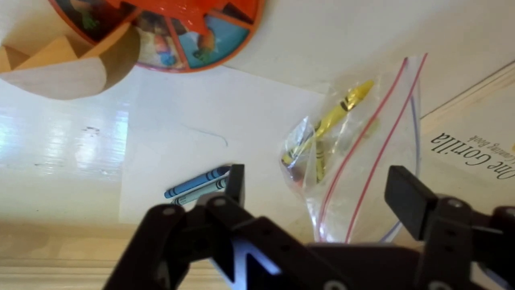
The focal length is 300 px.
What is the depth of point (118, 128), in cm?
21.7
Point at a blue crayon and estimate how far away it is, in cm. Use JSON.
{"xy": [202, 179], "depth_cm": 27.9}
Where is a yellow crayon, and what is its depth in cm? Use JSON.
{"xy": [360, 91], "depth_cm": 19.3}
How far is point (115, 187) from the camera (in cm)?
29.0
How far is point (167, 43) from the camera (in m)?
0.154
